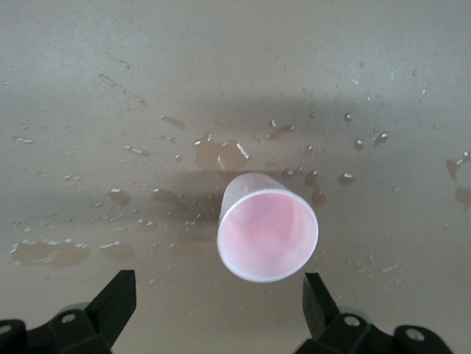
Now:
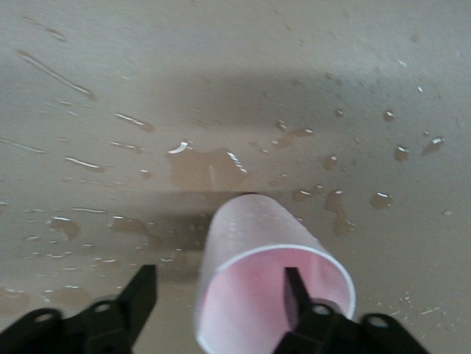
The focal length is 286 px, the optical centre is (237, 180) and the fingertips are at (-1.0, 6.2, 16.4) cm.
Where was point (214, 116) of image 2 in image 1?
[226, 118]
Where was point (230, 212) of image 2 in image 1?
[238, 183]
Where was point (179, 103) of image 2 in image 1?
[203, 109]
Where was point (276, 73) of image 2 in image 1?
[268, 88]
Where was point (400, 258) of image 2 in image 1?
[364, 225]
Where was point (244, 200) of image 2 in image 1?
[247, 175]
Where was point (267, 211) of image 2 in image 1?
[263, 179]
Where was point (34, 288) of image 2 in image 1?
[94, 244]
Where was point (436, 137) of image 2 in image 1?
[383, 132]
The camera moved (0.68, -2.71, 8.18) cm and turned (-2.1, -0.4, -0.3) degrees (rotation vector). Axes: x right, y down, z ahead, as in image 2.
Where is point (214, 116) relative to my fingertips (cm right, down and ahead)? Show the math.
In image 1: (226, 118)
Lens distortion: small
Without the rotation = (226, 118) rotated by (2.1, 0.4, 0.3) degrees = (228, 107)
Parallax in x = 228 − 214 = 14 px
Pixels from centre = 228 − 237 = -9 px
Depth = (focal length × move right − pixels from centre × move ahead) ÷ parallax = (286 × 0.68 − (-9) × 8.18) ÷ 14 = (194.48 − (-73.62)) ÷ 14 = 268.1 ÷ 14 = 19.2 cm
Right of the camera = (x − centre x) × depth ÷ focal length = (214 − 237) × 19.2 ÷ 286 = -1.5 cm
Down from the camera = (y − centre y) × depth ÷ focal length = (116 − 180) × 19.2 ÷ 286 = -4.3 cm
From the fingertips = (right, down, depth) − fingertips = (-1.5, -4.3, 19.2) − (-1.0, 6.2, 16.4) = (-0.5, -10.5, 2.8) cm
Between the fingers? no
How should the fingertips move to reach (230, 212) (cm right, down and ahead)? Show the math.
In image 1: (238, 183)
Lens distortion: small
Without the rotation = (238, 183) rotated by (2.1, 0.4, 0.3) degrees = (240, 173)
Parallax in y = 173 − 212 = -39 px
Pixels from centre = 173 − 180 = -7 px
Depth = (focal length × move down − pixels from centre × move ahead) ÷ parallax = (286 × (-2.71) − (-7) × 8.18) ÷ (-39) = (-775.06 − (-57.26)) ÷ (-39) = -717.8 ÷ (-39) = 18.4 cm
Right of the camera = (x − centre x) × depth ÷ focal length = (230 − 237) × 18.4 ÷ 286 = -0.5 cm
Down from the camera = (y − centre y) × depth ÷ focal length = (212 − 180) × 18.4 ÷ 286 = 2.1 cm
From the fingertips = (right, down, depth) − fingertips = (-0.5, 2.1, 18.4) − (-1.0, 6.2, 16.4) = (0.5, -4.1, 2.0) cm
Between the fingers? no
